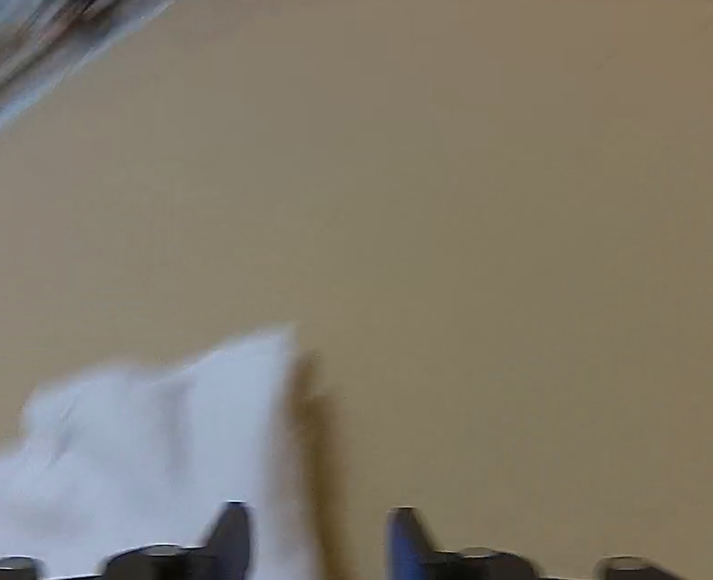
Could you figure out which of the point at (658, 318) and the point at (679, 200) is farther away?
1) the point at (679, 200)
2) the point at (658, 318)
Answer: 1
Is the point at (20, 22) in front of the point at (640, 406), as seen from the camera?
1) No
2) Yes
Answer: 1
Is the point at (520, 515) in front of the point at (410, 428), as seen from the camera?
1) Yes
2) No
Answer: 1
Kindly provide the distance between the point at (520, 515) and the point at (679, 200).
1) 48.0 cm
2) 23.0 cm
3) 100.4 cm
Answer: 2
Tell me the distance between the point at (20, 22) and the point at (640, 406).
1) 226.6 cm
2) 384.3 cm
Answer: 1
What's the camera's distance to the point at (515, 419)?
1) 16.2 cm
2) 33.8 cm
Answer: 2
